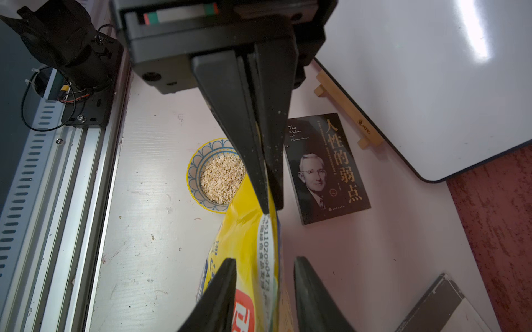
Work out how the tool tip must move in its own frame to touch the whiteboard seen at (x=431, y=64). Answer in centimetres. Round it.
28 cm to the right; 9 cm up; 28 cm forward
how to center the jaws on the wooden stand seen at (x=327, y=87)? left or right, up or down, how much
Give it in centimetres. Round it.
14 cm to the right; 4 cm up
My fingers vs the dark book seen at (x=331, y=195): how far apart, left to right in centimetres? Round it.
13 cm to the right
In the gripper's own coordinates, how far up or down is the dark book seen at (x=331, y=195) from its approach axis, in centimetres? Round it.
13 cm down
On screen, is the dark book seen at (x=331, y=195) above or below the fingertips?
above
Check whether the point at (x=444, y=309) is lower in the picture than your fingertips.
yes
